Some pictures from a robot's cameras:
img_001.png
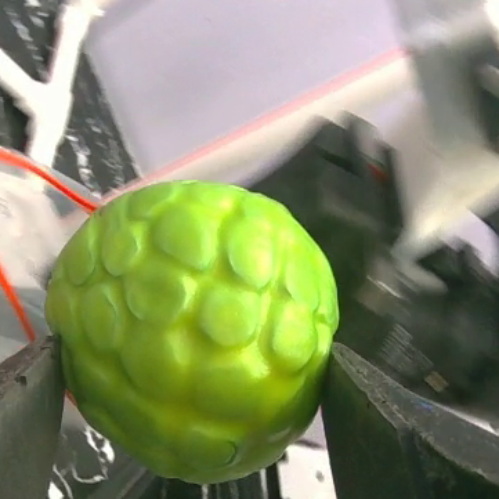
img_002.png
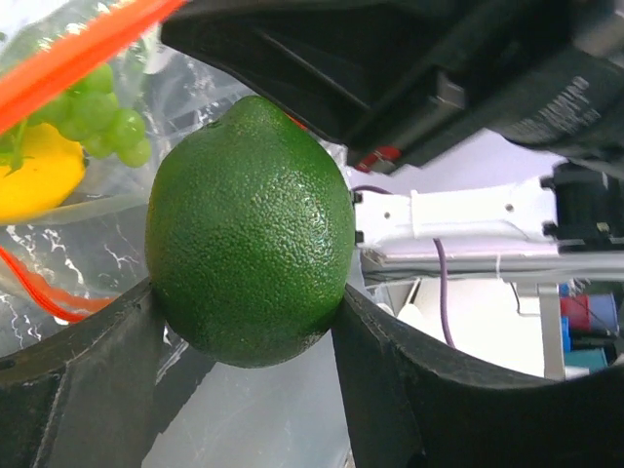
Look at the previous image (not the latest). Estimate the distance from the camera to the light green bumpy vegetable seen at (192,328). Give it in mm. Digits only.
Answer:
125
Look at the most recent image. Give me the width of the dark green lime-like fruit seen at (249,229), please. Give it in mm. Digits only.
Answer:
64
